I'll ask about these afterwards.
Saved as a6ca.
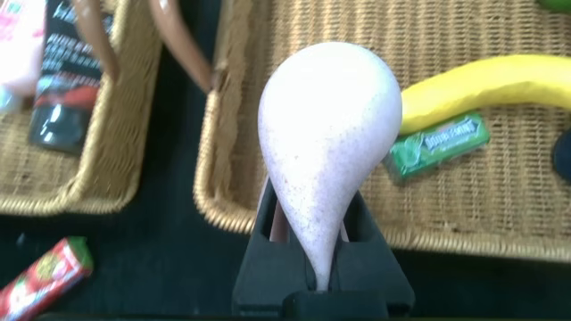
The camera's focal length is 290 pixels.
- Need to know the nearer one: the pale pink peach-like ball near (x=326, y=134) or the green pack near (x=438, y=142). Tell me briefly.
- The pale pink peach-like ball is nearer the lens.
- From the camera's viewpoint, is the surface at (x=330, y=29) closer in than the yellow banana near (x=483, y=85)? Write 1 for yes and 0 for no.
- 0
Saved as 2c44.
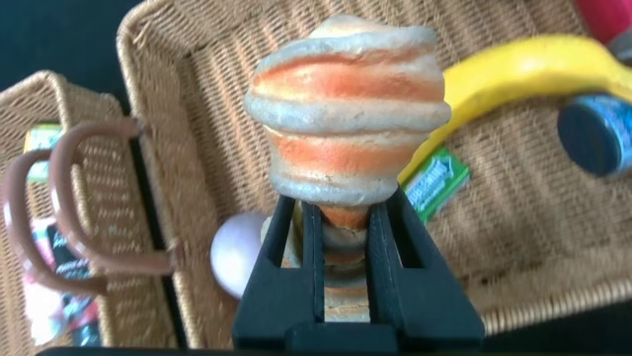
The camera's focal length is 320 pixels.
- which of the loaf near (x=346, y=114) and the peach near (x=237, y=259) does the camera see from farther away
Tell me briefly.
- Farther: the peach
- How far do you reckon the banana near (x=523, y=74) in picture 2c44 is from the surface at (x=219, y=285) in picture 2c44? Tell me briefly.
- Roughly 0.26m.
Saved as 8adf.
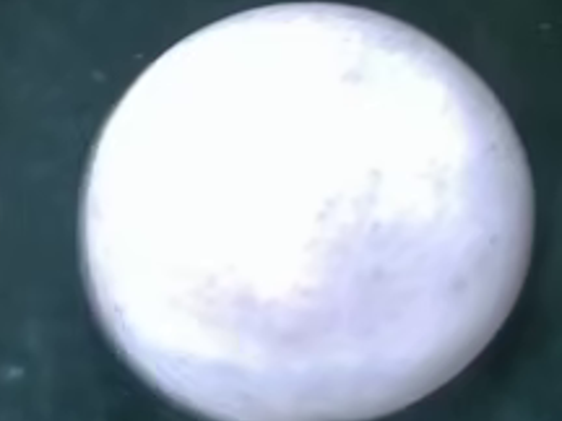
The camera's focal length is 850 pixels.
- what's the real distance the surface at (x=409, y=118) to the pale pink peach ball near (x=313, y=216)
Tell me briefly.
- My estimate is 0.02m.
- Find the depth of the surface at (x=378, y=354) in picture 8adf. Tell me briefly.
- 0.11m.
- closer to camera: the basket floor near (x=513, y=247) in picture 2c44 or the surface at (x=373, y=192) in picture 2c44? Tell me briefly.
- The surface at (x=373, y=192) in picture 2c44 is closer to the camera.
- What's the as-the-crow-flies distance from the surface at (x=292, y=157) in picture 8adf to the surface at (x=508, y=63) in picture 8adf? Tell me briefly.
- roughly 0.06m
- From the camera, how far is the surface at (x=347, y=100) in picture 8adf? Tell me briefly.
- About 0.11m.
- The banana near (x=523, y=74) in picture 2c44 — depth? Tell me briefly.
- Maybe 0.19m.
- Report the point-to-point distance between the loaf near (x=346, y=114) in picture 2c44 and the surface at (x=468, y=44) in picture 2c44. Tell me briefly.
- 0.22m
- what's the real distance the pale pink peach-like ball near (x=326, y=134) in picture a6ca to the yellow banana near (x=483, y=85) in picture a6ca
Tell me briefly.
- About 0.21m, straight-line.
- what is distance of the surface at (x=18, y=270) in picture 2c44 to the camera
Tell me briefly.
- Looks like 0.37m.
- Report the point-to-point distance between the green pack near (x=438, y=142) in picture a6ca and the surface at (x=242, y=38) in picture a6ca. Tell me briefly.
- Best guess: 0.18m.
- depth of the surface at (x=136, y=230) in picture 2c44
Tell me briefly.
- The surface at (x=136, y=230) in picture 2c44 sits about 0.30m away.
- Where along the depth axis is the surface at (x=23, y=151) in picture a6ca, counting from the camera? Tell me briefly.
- Estimated at 0.25m.
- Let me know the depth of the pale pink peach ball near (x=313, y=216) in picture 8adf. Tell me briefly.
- 0.11m from the camera.
